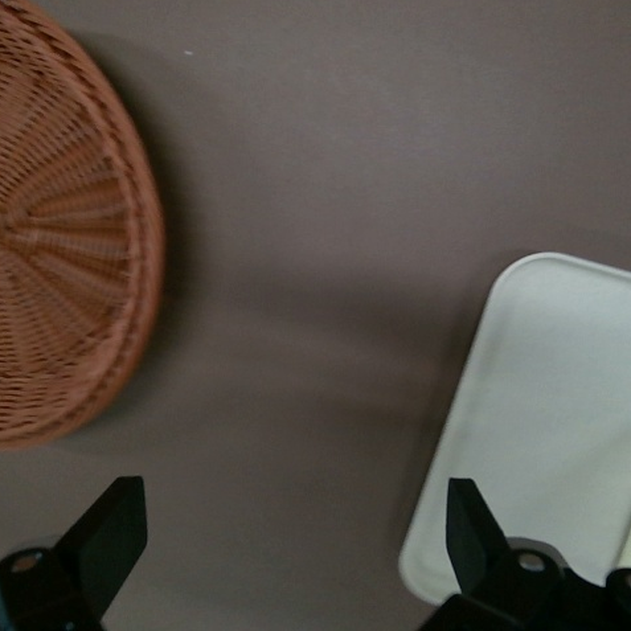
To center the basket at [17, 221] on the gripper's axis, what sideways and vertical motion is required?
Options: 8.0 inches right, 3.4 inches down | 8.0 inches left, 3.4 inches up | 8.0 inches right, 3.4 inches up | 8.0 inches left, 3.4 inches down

8.0 inches left, 3.4 inches up

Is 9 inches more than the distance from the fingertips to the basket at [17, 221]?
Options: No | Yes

No

